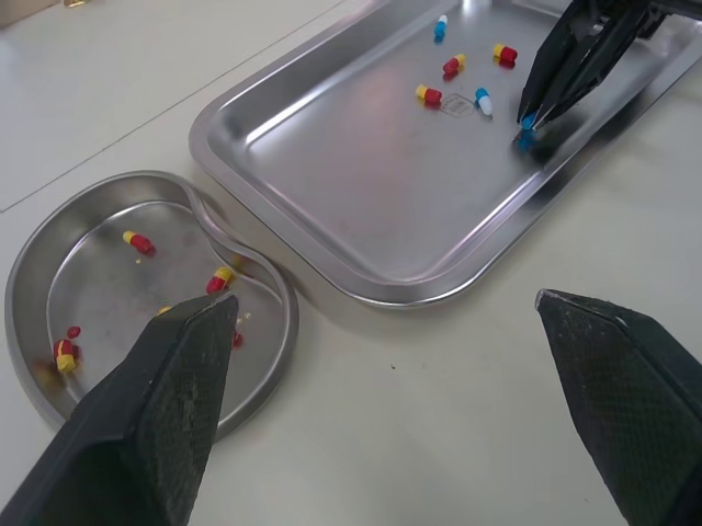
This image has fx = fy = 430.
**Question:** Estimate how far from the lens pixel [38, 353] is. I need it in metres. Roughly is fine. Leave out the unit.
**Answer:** 0.21

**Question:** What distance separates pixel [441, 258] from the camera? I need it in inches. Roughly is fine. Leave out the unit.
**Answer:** 9

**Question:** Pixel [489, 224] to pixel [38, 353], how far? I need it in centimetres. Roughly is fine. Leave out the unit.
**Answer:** 23

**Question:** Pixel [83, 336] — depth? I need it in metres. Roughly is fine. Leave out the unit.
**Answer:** 0.22

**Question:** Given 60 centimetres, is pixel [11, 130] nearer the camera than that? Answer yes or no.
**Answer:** Yes

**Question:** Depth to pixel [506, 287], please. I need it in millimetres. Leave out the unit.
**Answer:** 207

